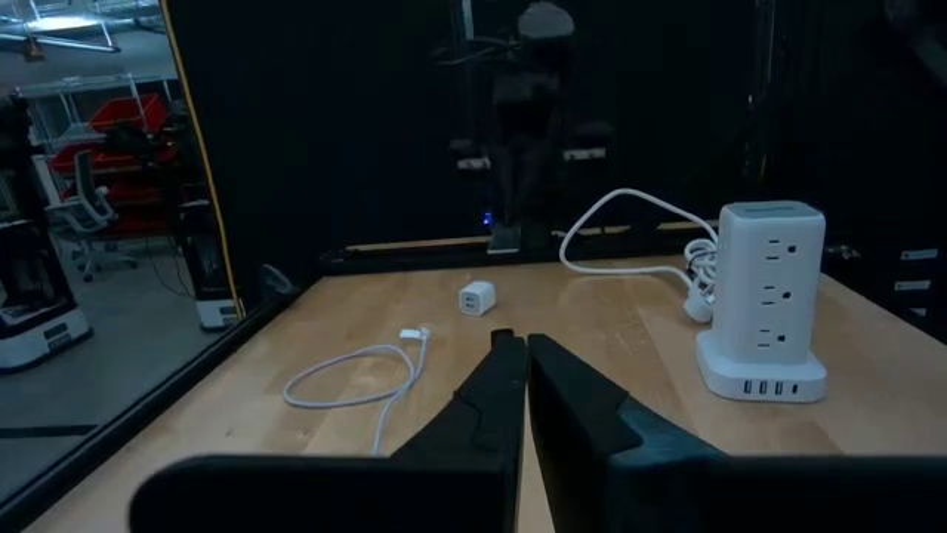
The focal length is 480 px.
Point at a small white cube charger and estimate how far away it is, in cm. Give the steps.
Position in the image: (477, 301)
Edges: (459, 298), (496, 298)
Apparent size = 496 - 459 = 37 px
Actual size ≈ 4.8 cm
Depth = focal length · actual size / apparent size = 480 · 4.8 / 37 = 62.3 cm
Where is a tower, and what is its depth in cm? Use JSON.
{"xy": [765, 301], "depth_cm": 37.4}
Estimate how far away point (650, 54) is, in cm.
103.9
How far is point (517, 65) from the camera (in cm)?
52.0
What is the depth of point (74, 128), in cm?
413.2
